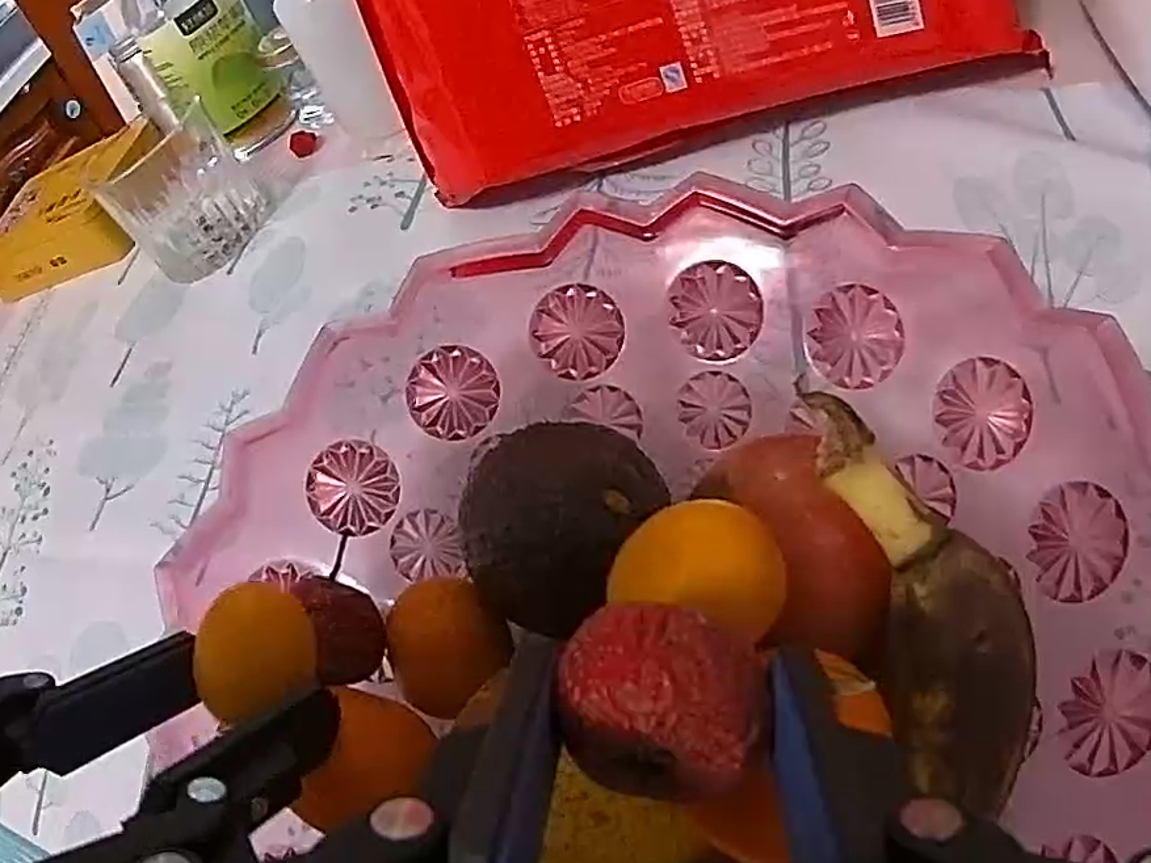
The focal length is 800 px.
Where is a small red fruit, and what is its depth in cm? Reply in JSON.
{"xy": [662, 699], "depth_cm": 10.6}
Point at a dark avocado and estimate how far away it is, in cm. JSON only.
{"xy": [553, 497], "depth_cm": 18.0}
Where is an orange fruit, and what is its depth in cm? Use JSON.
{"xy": [706, 558], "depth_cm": 14.6}
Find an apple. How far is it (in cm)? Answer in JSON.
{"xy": [837, 569], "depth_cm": 16.8}
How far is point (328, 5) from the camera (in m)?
0.349
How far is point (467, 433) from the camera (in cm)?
24.5
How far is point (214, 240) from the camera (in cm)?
38.7
